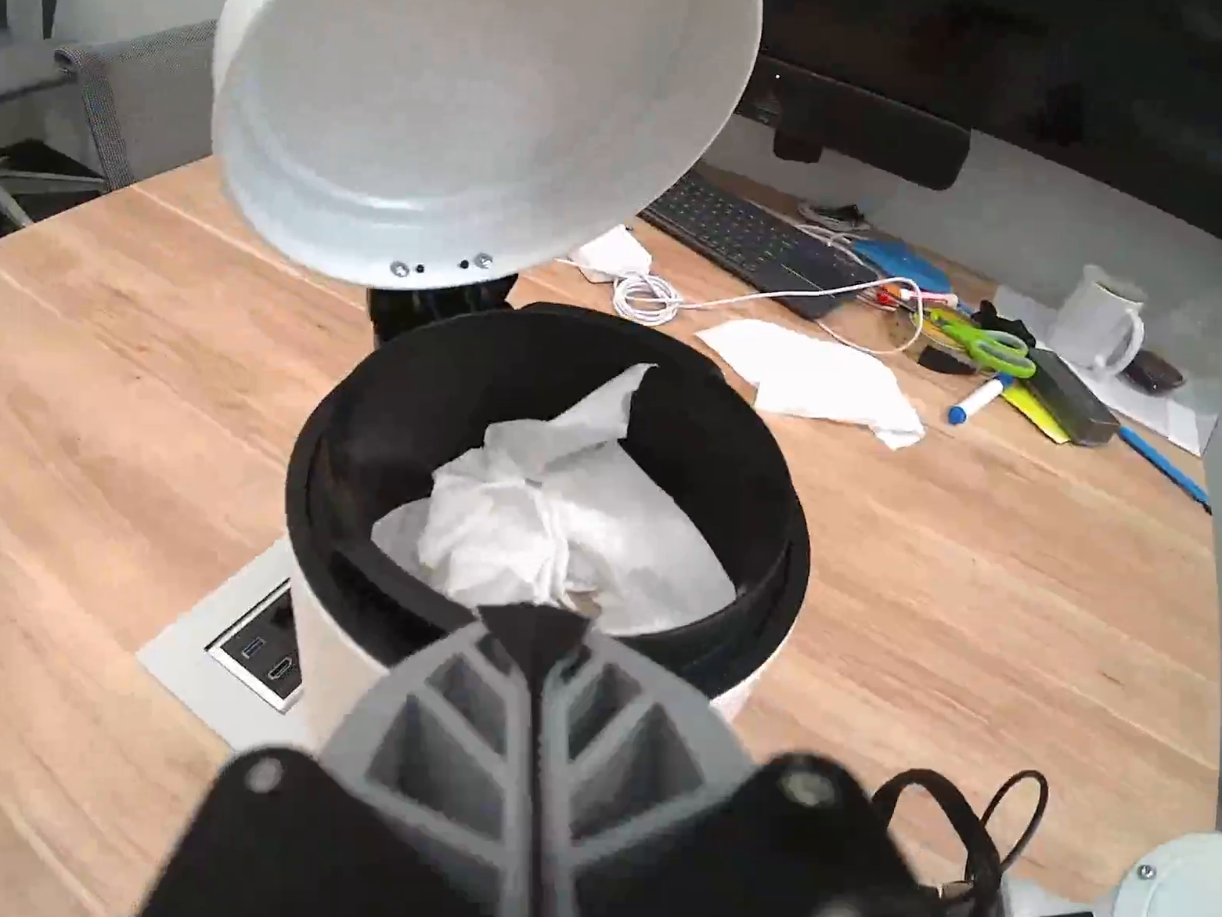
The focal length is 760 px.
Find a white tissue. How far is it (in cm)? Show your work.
Position in the image: (804, 374)
Edges: (717, 353), (915, 411)
Span in pixels = √((915 - 717)² + (411 - 353)²) = 206 px
Physical span ≈ 18.7 cm
Distance from the camera = focal length · physical span / span in pixels = 760 · 18.7 / 206 = 69.0 cm
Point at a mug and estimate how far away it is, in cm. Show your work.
Position in the image: (1096, 331)
Edges: (1062, 304), (1141, 345)
Span in pixels = √((1141 - 1062)² + (345 - 304)²) = 89 px
Physical span ≈ 9.8 cm
Distance from the camera = focal length · physical span / span in pixels = 760 · 9.8 / 89 = 83.7 cm
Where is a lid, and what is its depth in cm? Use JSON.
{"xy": [491, 34], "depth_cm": 24.7}
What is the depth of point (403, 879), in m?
0.064
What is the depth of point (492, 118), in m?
0.283
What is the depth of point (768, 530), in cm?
23.7
